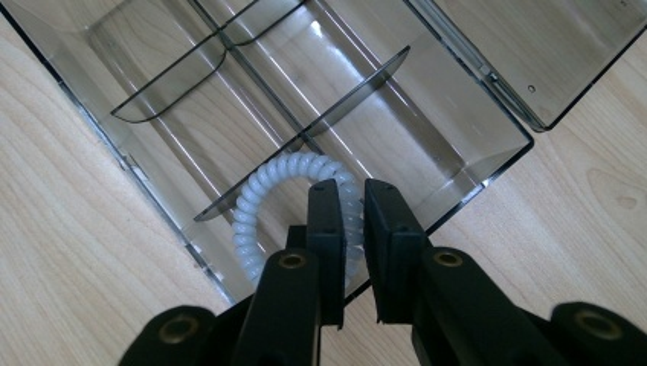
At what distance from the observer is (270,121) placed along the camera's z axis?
167 mm

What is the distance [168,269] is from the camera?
162mm

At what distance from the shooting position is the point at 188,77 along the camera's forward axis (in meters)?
0.156

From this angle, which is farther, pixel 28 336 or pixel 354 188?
pixel 28 336

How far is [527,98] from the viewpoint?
16.8 cm

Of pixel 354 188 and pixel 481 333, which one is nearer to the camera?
pixel 481 333

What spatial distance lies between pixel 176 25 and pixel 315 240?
15.4 centimetres

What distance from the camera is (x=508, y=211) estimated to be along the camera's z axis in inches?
6.48

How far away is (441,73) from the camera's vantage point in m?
0.167

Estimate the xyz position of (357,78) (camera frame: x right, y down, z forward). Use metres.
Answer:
(0.018, -0.054, 0.169)

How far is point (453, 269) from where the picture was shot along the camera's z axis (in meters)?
0.067

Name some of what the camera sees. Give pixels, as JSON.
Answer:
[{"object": "clear box", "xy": [428, 115]}]

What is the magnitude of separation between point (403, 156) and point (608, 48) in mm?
121

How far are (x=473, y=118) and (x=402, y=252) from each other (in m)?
0.118

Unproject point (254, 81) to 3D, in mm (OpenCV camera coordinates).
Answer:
(-35, -52, 168)

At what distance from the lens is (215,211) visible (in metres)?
0.154

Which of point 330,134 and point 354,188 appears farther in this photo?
point 330,134

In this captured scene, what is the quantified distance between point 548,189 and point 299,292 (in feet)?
0.519
